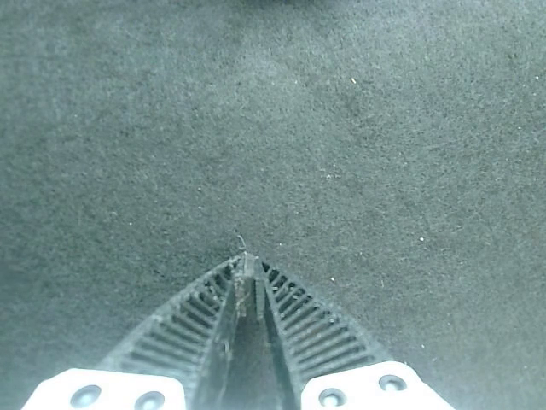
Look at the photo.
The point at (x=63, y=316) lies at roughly 12 centimeters from the camera.
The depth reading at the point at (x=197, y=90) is 14 centimeters.
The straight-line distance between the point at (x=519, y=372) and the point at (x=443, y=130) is 9 centimeters.
